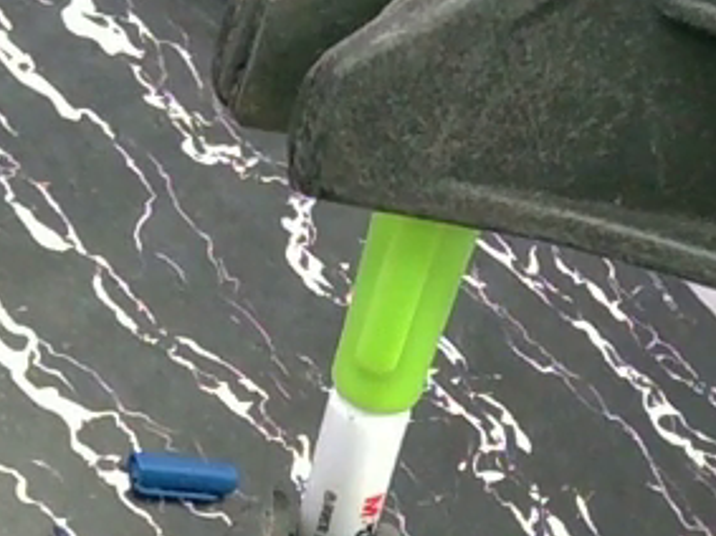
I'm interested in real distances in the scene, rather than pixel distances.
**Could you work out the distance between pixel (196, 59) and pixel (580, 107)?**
about 46.1 centimeters

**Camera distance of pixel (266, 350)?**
about 46.3 centimeters

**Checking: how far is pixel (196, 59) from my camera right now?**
about 54.9 centimeters

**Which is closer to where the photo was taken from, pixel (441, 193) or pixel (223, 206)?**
pixel (441, 193)

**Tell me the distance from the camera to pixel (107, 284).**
about 43.6 centimeters

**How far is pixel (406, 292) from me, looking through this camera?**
about 11.7 centimeters

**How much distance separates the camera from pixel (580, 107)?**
about 10.7 centimeters

